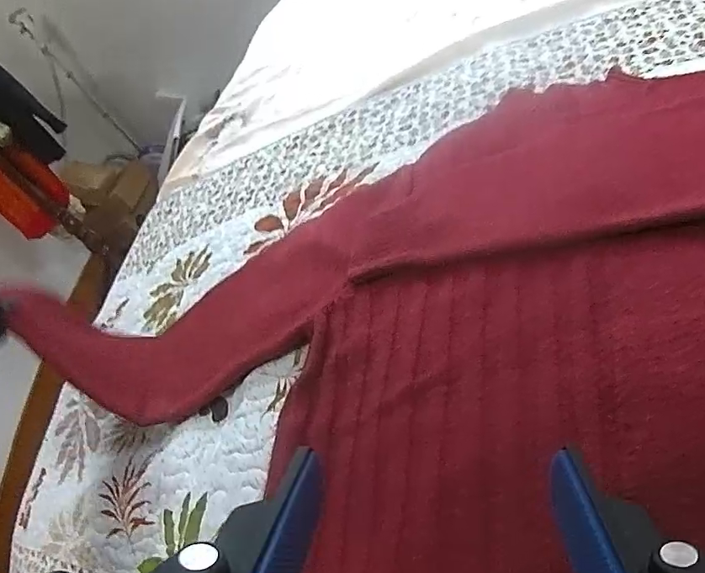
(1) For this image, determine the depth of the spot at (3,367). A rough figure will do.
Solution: 184 cm
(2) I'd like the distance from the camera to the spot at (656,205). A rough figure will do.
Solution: 28 cm
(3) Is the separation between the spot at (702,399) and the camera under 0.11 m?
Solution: No
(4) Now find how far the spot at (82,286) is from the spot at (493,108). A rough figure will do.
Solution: 229 cm
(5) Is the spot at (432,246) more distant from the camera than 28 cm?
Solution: Yes
